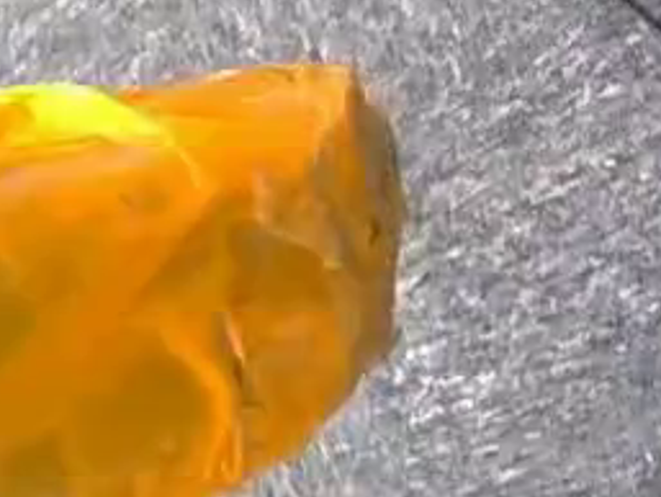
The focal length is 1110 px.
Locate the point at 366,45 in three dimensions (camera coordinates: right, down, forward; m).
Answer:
(0.017, -0.116, 0.644)

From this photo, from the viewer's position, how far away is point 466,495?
636 mm

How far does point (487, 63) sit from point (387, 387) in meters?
0.19

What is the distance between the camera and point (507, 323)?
2.002 feet

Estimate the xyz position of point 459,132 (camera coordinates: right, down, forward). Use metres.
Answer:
(0.065, -0.062, 0.615)

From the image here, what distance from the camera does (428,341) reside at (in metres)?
0.64

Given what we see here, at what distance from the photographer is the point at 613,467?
1.913 ft

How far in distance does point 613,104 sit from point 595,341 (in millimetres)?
117

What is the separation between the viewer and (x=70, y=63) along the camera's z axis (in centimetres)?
79.8

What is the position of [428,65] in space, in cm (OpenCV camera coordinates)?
(5.0, -10.0, 62.3)

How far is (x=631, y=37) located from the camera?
21.82 inches

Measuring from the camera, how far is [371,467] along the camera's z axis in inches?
26.54

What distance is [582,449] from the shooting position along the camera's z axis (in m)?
0.59

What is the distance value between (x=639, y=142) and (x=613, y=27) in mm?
57

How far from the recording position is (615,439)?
0.58 m
